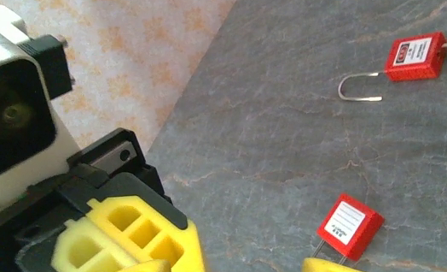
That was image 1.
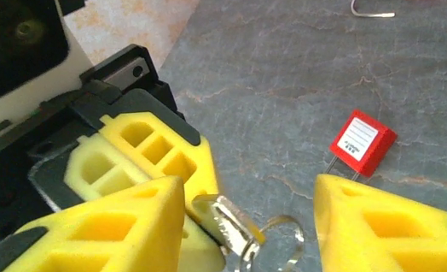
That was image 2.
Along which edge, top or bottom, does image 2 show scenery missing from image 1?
Bottom

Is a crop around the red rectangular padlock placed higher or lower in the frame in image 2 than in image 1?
Higher

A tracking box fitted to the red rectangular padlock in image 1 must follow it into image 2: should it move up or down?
Up

